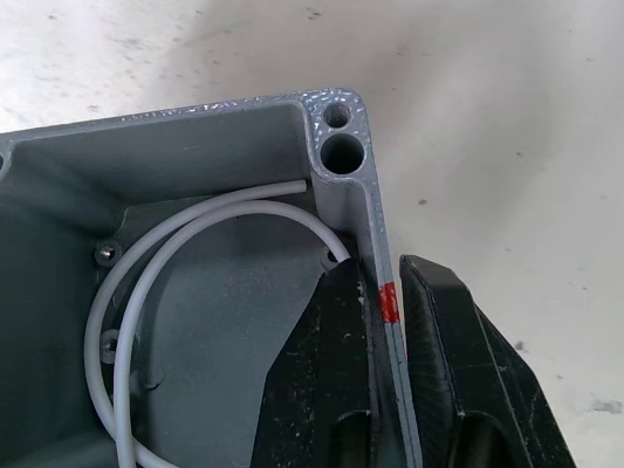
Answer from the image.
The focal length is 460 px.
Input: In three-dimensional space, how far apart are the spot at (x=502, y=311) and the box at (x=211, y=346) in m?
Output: Approximately 0.07m.
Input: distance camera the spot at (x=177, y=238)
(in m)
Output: The spot at (x=177, y=238) sits about 0.11m away.
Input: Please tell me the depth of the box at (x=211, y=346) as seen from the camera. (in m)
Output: Around 0.11m.
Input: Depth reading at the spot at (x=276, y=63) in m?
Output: 0.14m.
